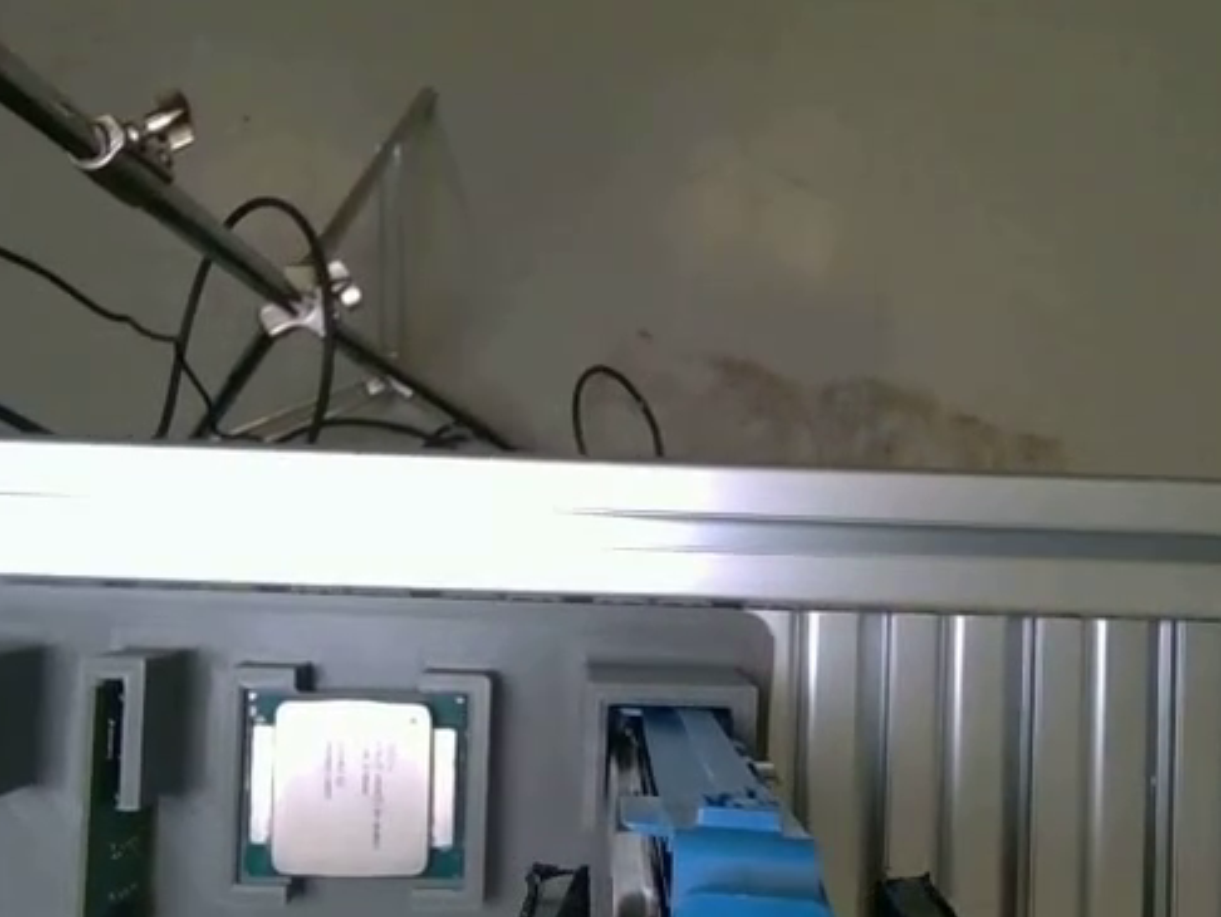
the square silver processor chip at (x=347, y=754) broader than 50 millimeters
Answer:
nope
